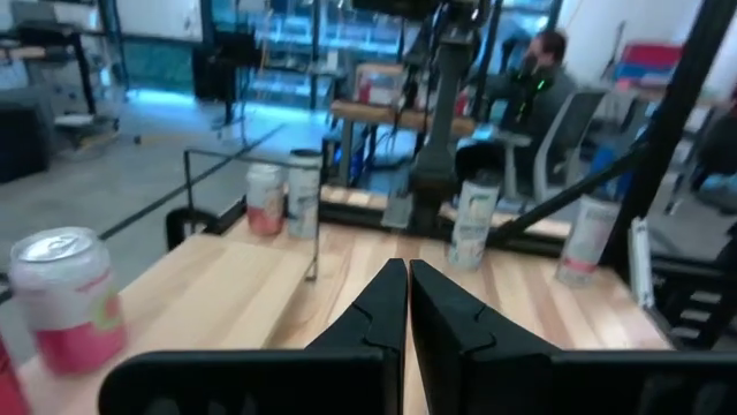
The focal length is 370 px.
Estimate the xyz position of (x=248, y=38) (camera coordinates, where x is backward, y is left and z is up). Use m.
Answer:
(-4.120, 1.376, 1.917)

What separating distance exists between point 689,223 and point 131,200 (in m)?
4.417

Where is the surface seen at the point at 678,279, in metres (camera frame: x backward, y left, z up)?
(-0.699, -0.582, -0.129)

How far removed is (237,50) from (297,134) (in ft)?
3.849

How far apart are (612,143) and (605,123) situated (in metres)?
0.202

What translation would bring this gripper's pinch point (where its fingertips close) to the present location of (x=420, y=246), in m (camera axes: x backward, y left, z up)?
(-0.608, -0.084, -0.048)

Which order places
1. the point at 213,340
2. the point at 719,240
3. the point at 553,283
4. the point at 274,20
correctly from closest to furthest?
the point at 213,340
the point at 553,283
the point at 719,240
the point at 274,20

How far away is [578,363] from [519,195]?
2.394 metres

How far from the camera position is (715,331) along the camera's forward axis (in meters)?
0.706

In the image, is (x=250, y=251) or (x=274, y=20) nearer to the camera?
(x=250, y=251)

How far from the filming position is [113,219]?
2.328m

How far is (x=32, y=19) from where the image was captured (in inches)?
124.33

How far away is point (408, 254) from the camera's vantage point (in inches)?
27.00

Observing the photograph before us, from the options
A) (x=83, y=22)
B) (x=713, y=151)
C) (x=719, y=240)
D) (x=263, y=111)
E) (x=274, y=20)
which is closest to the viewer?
(x=713, y=151)

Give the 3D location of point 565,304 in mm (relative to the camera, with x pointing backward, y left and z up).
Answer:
(-590, -309, -149)

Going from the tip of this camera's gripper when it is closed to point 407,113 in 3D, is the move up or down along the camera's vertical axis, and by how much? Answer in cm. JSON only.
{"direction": "up", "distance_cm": 55.4}

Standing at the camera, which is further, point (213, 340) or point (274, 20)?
point (274, 20)

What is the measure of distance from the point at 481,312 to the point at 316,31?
447.8cm

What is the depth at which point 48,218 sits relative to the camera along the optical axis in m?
2.247

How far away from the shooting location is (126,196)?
8.712 ft

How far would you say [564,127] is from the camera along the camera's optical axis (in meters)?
2.102

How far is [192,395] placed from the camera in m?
0.036

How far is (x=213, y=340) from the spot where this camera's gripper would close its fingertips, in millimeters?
354

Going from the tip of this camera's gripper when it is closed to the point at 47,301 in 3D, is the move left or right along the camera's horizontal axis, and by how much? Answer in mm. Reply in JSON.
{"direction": "left", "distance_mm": 270}

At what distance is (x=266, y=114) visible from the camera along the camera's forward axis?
15.024ft

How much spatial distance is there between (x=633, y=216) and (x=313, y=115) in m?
4.153
